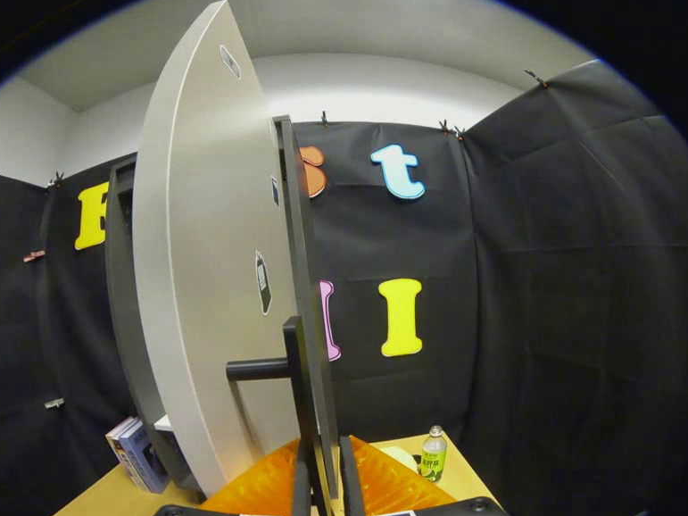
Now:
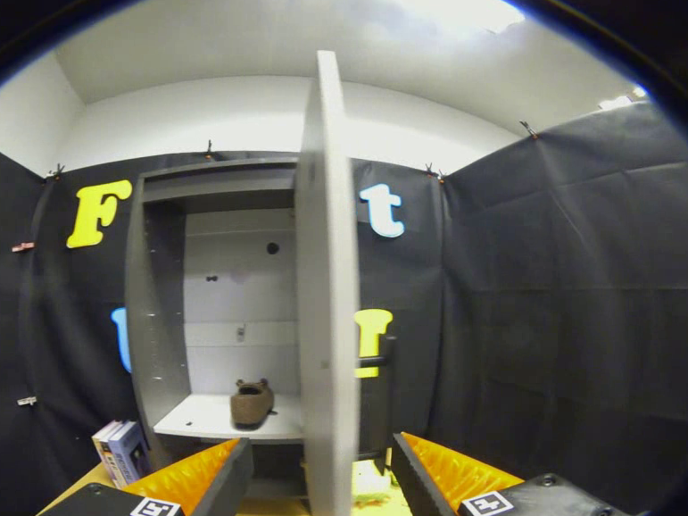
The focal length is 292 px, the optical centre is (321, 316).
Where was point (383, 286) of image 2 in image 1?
[408, 253]
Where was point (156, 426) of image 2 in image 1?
[156, 422]
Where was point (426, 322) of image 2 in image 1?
[460, 290]
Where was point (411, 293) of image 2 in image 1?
[441, 258]
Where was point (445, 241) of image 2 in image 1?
[473, 199]
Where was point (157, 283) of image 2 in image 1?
hidden
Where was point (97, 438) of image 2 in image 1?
[110, 436]
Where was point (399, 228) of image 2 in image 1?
[418, 188]
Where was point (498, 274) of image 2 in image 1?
[535, 232]
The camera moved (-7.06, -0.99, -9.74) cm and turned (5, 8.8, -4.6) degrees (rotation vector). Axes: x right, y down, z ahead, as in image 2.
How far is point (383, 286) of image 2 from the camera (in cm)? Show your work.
In image 1: (408, 253)
Lens distortion: too large to triangulate
Depth ≈ 111.4 cm
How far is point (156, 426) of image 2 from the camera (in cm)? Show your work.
In image 1: (156, 422)
Lens distortion: too large to triangulate
Depth ≈ 51.6 cm
